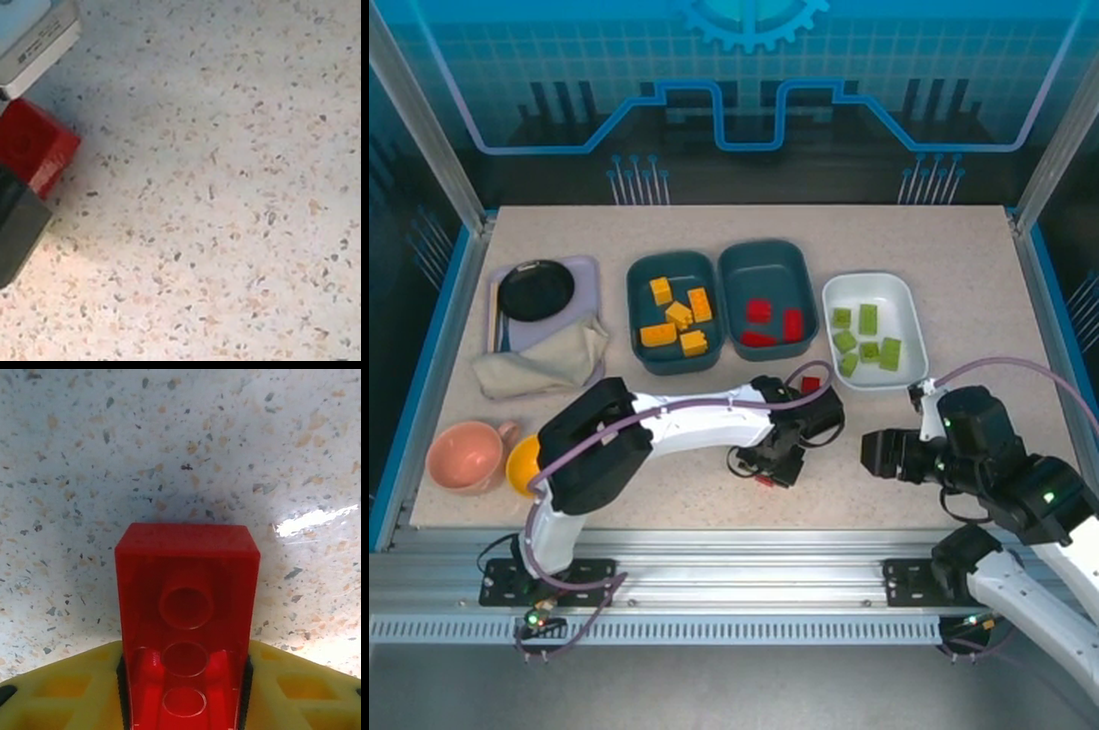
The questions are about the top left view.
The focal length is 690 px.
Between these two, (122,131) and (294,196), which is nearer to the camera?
(294,196)

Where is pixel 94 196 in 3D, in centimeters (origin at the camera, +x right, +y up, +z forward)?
(-3.8, -0.7, 30.1)

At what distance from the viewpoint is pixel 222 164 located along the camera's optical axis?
0.28 meters

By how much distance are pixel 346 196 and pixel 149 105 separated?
0.09 m

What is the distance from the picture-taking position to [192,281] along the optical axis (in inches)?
11.04

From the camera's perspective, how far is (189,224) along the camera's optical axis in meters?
0.28

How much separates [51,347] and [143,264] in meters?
0.06

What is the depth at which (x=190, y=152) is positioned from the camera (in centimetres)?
28.8

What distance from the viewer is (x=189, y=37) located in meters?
0.29

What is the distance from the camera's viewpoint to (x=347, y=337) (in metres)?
0.26

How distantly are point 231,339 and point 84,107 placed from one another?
0.12 metres

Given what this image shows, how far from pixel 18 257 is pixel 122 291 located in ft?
0.17

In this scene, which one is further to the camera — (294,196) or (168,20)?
(168,20)

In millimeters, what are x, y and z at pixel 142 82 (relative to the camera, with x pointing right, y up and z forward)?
(-17, 43, 300)

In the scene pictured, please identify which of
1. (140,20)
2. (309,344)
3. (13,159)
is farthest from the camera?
(140,20)

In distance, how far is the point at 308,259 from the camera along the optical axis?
26.6 cm

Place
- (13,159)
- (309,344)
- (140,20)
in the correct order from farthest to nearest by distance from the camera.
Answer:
(140,20), (13,159), (309,344)

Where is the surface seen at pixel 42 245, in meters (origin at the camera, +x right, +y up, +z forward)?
(-0.063, -0.029, 0.307)

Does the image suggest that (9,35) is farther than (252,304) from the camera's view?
No

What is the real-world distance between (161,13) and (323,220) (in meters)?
0.11

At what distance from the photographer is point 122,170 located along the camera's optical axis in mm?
298

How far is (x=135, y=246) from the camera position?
0.954 ft

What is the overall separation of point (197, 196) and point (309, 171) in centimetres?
4.6
